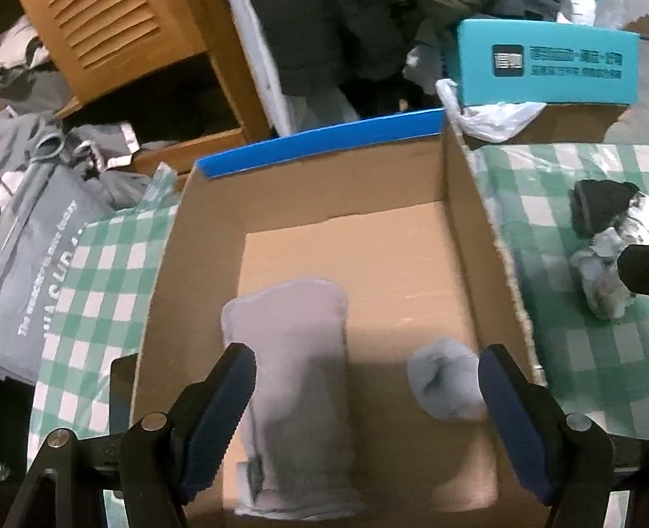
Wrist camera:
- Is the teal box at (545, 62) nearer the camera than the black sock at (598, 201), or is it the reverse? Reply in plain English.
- In the comparison between the teal box at (545, 62) and the black sock at (598, 201), the closer to the camera is the black sock.
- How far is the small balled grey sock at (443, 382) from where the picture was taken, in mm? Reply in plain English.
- From where the picture was taken, the small balled grey sock at (443, 382) is about 216 mm away.
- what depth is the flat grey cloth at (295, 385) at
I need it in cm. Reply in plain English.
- The flat grey cloth at (295, 385) has a depth from the camera of 24.8 cm.
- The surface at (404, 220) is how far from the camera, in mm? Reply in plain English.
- From the viewpoint of this photo, the surface at (404, 220) is 344 mm away.
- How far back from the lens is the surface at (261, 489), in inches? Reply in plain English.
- Relative to the camera, the surface at (261, 489) sits at a depth of 7.5 in.
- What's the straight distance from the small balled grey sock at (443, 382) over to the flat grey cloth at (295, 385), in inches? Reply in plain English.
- Taking depth into account, the small balled grey sock at (443, 382) and the flat grey cloth at (295, 385) are 4.0 in apart.
